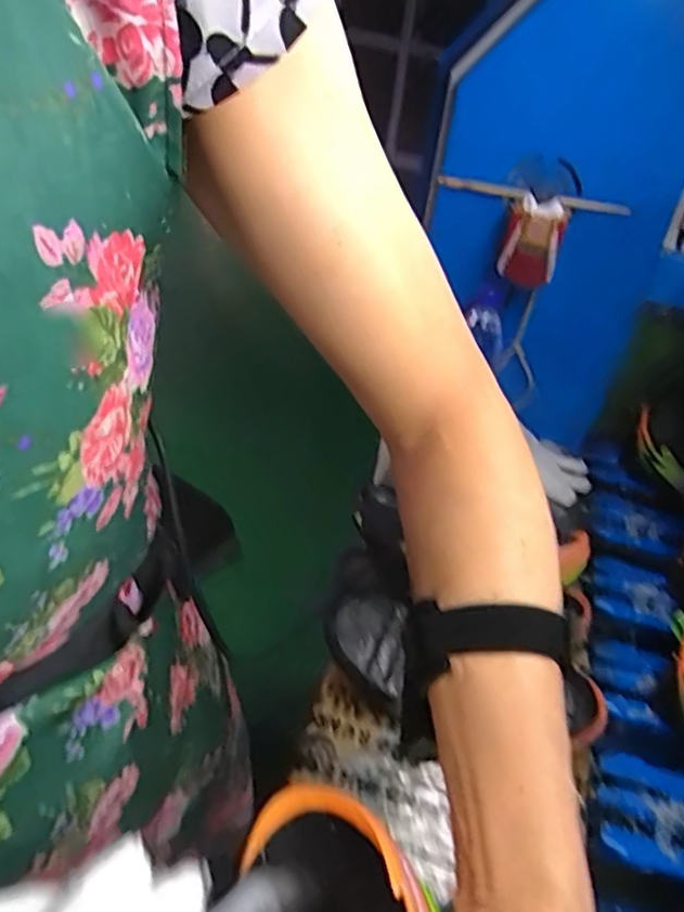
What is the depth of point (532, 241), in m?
0.79
